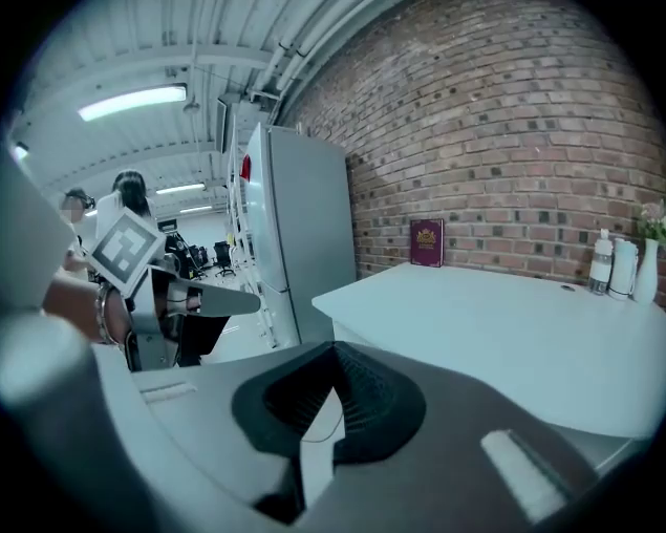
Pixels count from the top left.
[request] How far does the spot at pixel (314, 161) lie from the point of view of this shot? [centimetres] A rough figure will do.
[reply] 76 centimetres
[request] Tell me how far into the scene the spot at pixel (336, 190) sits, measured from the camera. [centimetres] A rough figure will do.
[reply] 88 centimetres
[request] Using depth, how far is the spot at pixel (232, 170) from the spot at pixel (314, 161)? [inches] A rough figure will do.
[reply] 59 inches
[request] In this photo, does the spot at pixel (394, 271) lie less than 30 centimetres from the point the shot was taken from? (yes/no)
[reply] no
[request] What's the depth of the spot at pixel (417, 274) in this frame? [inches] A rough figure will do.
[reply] 24 inches
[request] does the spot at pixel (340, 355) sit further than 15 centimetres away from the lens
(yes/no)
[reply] no
